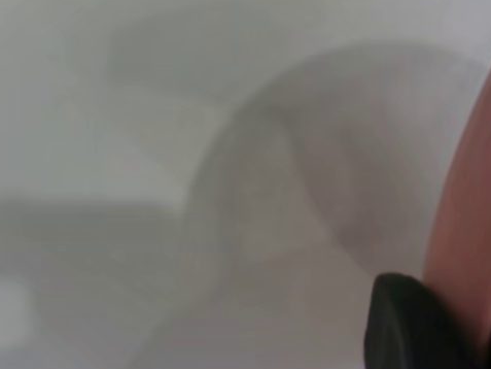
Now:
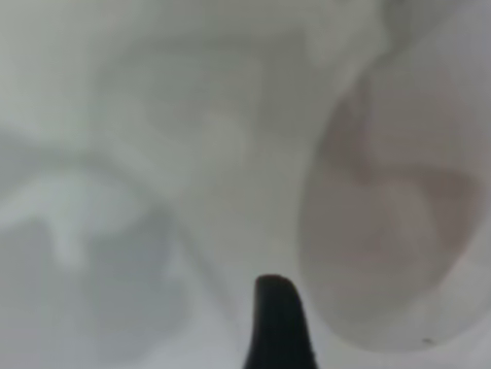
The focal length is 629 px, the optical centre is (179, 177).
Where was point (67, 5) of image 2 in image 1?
[123, 30]
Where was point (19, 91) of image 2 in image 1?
[106, 123]
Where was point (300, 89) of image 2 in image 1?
[372, 23]
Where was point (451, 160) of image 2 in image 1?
out of view
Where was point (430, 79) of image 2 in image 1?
out of view
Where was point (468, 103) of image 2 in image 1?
out of view
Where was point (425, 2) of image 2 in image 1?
out of view
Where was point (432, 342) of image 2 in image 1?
out of view
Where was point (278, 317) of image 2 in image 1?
on the gripper
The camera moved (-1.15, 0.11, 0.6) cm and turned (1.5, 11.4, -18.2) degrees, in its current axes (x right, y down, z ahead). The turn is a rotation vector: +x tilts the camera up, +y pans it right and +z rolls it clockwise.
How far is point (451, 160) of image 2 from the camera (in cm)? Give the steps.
Match in image 1: out of view, so can't triangulate
Depth by eye ≈ 34.4 cm
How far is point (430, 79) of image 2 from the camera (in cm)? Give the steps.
Match in image 1: out of view, so can't triangulate
Depth by eye ≈ 33.7 cm
